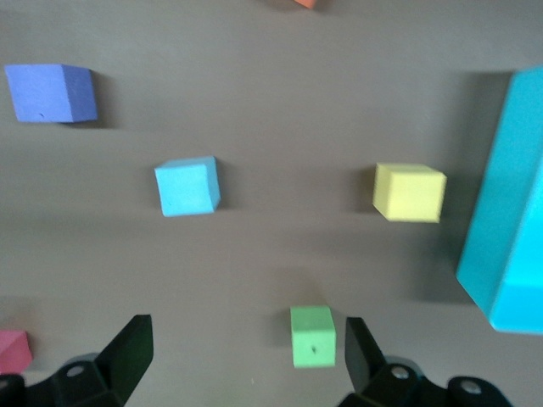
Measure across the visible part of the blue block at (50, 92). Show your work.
Real span ≈ 6.1 cm
Opposite edges: (50, 64), (50, 121)
Span in the image = 121 - 64 = 57 px
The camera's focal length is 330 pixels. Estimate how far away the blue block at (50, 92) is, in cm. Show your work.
Depth = focal length × real span / span in the image = 330 × 6.1 / 57 = 35.3 cm
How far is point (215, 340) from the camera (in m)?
0.54
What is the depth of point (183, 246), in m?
0.48
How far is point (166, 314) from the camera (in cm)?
51.9
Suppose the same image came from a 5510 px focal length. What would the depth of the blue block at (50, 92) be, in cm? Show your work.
Depth = focal length × real span / span in the image = 5510 × 6.1 / 57 = 589.7 cm
